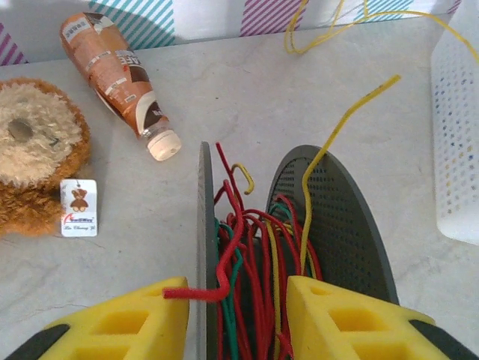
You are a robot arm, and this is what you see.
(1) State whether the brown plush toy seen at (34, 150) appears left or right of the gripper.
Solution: left
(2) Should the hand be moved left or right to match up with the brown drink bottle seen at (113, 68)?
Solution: left
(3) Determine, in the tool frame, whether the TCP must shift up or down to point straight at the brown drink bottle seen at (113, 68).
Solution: up
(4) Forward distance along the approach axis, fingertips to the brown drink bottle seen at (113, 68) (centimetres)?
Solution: 23.7 centimetres
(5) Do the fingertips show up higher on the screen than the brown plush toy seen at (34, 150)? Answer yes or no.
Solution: no
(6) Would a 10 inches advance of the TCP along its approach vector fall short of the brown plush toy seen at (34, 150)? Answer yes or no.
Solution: no
